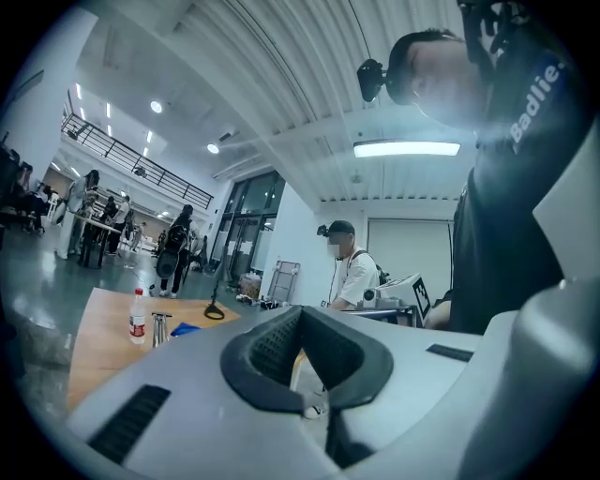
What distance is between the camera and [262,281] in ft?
11.248

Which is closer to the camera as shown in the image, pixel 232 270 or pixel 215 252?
pixel 232 270

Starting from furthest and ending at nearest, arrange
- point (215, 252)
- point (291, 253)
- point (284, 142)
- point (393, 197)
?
point (215, 252) → point (291, 253) → point (393, 197) → point (284, 142)

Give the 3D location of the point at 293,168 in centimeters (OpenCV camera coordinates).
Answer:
(-9.4, -114.5, 216.3)

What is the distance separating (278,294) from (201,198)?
5.762 meters

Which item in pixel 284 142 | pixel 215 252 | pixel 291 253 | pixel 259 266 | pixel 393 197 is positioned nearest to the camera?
pixel 284 142

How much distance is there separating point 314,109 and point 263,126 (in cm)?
66.4

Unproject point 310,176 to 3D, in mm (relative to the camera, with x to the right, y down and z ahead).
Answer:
(202, -1129, 2456)

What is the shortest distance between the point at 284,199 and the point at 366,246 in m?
2.557

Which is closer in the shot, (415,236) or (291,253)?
(415,236)

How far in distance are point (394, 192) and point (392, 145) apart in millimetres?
1504

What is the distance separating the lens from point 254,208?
16.734ft

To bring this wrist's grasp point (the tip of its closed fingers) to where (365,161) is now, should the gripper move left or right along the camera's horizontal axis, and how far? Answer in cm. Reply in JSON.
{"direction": "right", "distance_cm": 98.0}

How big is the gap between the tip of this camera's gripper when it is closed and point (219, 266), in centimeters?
102.9

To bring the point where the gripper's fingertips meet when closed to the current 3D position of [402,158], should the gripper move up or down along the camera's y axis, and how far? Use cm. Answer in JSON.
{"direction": "up", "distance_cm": 119.8}

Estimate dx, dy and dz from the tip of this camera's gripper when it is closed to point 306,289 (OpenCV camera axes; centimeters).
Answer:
(12.9, 103.7, 281.5)

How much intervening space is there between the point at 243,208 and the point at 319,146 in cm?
447.1

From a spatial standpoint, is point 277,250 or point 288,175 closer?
point 288,175

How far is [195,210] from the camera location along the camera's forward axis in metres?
5.402

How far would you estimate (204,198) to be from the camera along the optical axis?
5789 mm

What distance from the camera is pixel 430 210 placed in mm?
2204

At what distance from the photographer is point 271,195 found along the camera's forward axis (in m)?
4.894

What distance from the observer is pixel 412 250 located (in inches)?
92.46

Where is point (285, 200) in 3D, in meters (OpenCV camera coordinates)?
(-0.410, -1.106, 3.982)

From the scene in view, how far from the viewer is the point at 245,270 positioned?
4.294m

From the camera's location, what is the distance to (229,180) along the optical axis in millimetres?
6194

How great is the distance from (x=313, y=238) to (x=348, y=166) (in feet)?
5.607
